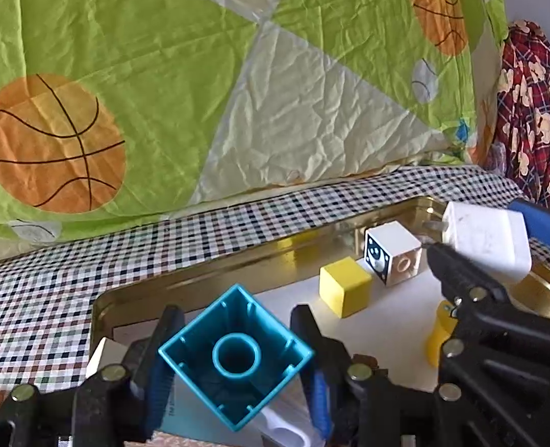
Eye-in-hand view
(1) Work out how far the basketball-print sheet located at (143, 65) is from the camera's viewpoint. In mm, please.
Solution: 253
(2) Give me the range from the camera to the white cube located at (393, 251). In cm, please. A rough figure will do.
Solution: 22
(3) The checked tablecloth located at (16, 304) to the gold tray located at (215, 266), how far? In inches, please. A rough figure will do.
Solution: 9
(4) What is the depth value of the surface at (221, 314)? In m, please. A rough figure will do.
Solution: 0.09
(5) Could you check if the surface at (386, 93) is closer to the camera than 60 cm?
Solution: Yep
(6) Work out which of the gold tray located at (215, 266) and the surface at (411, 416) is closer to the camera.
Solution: surface at (411, 416)
